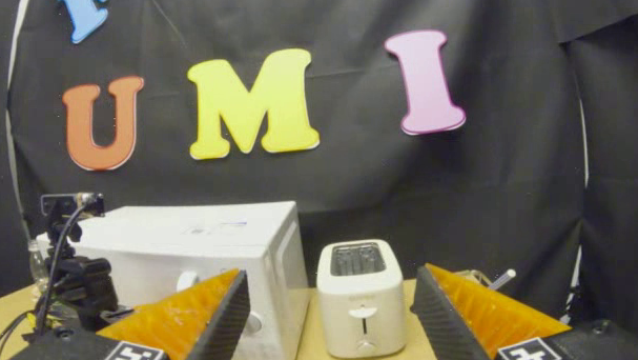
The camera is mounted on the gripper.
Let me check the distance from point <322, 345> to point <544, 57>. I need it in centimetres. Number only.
95.7
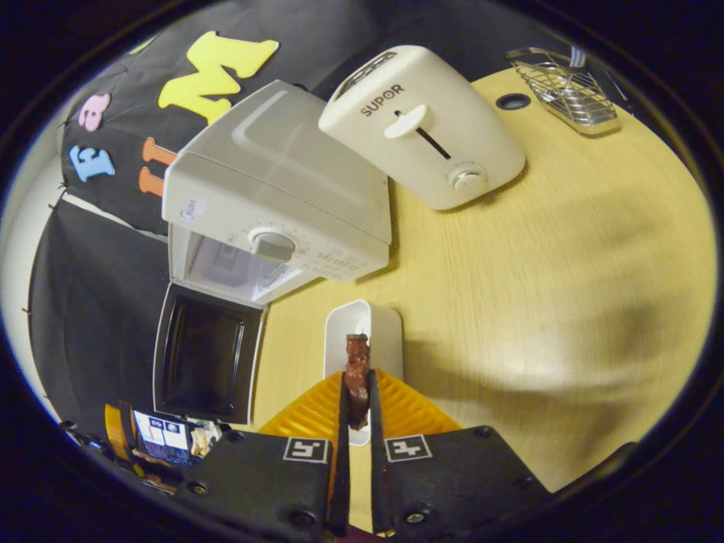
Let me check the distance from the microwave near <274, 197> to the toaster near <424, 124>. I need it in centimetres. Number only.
13.0
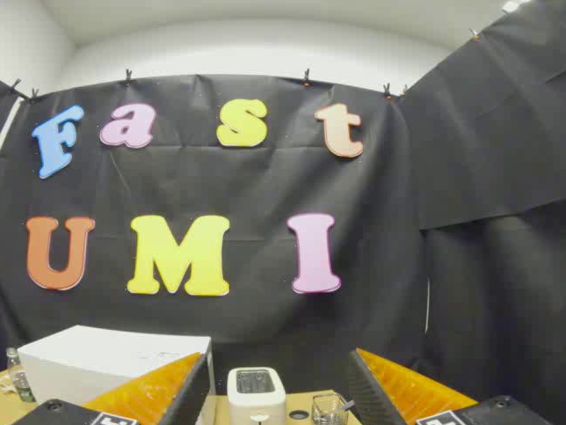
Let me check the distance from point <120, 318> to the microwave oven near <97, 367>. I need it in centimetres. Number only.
44.9
